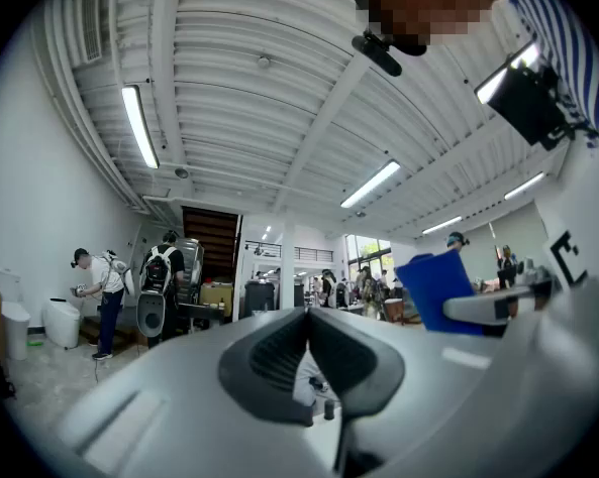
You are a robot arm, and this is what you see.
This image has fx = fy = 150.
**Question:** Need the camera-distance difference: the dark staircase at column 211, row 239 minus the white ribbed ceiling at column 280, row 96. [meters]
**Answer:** 1.80 m farther.

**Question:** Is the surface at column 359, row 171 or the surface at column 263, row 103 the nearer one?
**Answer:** The surface at column 263, row 103, by the look of it.

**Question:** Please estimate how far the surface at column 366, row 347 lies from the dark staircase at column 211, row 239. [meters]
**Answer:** Around 3.44 m, point to point.

